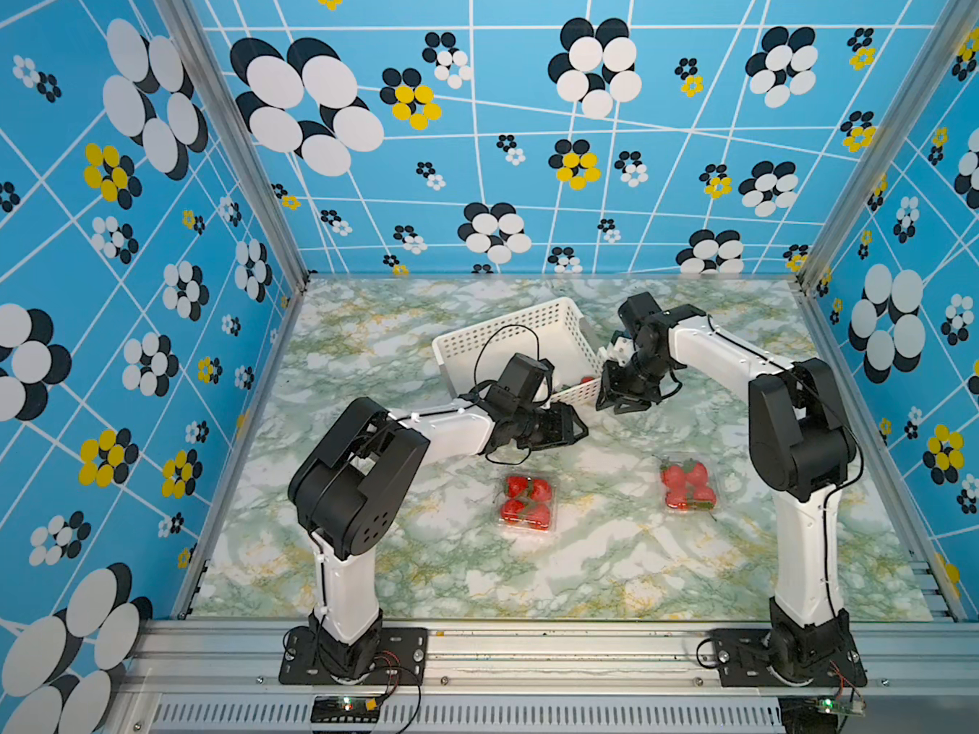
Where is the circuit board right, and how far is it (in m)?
(853, 706), 0.677 m
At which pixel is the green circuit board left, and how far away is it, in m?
(322, 709), 0.732 m
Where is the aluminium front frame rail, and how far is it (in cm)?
(493, 682), 74.4 cm
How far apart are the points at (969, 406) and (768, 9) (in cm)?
68.8
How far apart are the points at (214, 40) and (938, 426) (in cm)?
134.9
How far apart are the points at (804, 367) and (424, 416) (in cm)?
42.1
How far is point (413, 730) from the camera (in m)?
0.701
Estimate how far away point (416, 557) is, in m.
0.841
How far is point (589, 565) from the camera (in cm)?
83.9
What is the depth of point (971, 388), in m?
0.822
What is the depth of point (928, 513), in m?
0.923
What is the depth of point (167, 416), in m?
0.819
